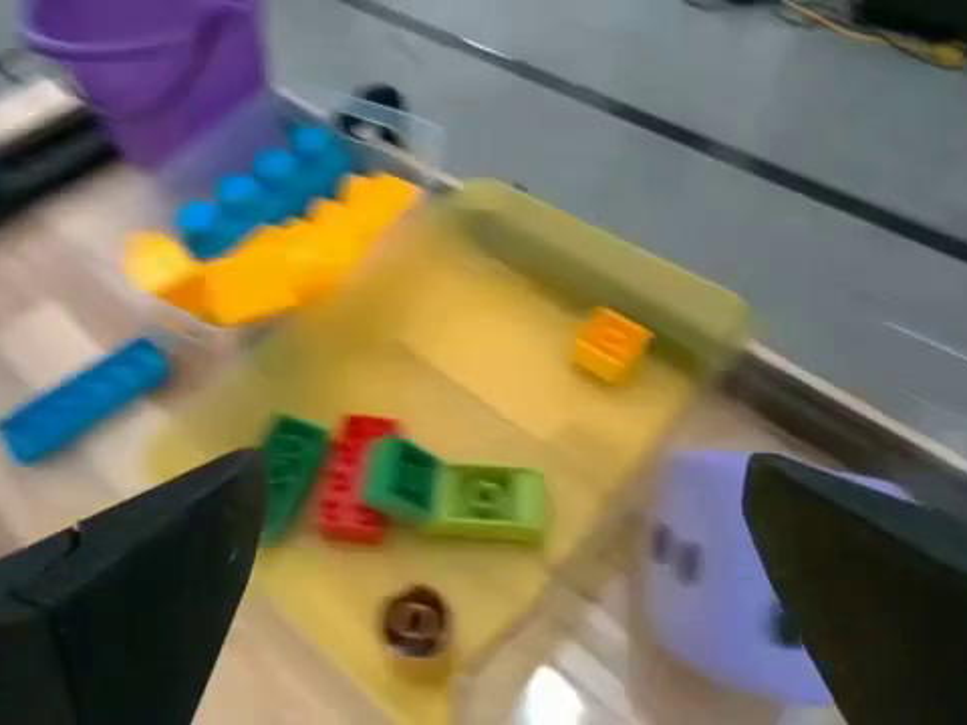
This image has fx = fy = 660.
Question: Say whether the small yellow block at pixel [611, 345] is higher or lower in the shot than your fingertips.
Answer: The small yellow block at pixel [611, 345] is higher in the shot.

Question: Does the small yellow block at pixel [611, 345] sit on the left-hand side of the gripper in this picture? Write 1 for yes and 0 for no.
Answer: 0

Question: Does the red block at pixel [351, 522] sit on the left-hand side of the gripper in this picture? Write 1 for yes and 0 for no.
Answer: 1

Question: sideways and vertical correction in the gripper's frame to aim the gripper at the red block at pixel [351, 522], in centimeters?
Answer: The sideways and vertical offset from the gripper's axis to the red block at pixel [351, 522] is 5.9 cm left and 12.8 cm down.

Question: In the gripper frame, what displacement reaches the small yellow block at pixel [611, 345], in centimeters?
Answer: Using the gripper's own axes, the move from the fingertips to the small yellow block at pixel [611, 345] is 8.1 cm right, 6.5 cm down and 26.1 cm forward.

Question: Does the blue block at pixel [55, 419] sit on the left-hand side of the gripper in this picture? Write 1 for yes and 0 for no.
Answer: 1

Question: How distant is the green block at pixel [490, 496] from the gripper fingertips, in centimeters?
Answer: The green block at pixel [490, 496] sits 22.3 cm from the gripper's fingertips.

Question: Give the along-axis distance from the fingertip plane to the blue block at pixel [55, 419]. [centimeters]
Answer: Counting only the direction the gripper points, the blue block at pixel [55, 419] is ahead of the jaw tips by 24.2 cm.

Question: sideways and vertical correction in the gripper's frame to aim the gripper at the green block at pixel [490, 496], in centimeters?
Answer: To line the gripper up with the green block at pixel [490, 496] in its own frame, it should move 0.9 cm right and 12.0 cm down.

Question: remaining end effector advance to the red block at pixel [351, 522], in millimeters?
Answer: The gripper's remaining advance to be level with the red block at pixel [351, 522] is 177 mm.

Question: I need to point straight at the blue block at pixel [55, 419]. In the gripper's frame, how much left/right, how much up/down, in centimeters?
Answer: The sideways and vertical offset from the gripper's axis to the blue block at pixel [55, 419] is 23.7 cm left and 10.4 cm down.

